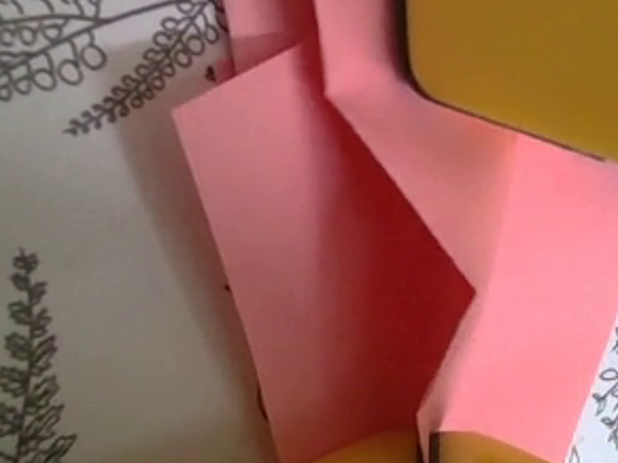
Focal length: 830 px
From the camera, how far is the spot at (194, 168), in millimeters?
75 mm.

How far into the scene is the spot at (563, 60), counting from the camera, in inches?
2.5 in.

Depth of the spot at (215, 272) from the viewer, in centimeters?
8.0 cm.

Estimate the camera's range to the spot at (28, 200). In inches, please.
2.7 in.

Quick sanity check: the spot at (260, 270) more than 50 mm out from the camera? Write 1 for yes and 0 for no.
1

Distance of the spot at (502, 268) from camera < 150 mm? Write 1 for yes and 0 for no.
1

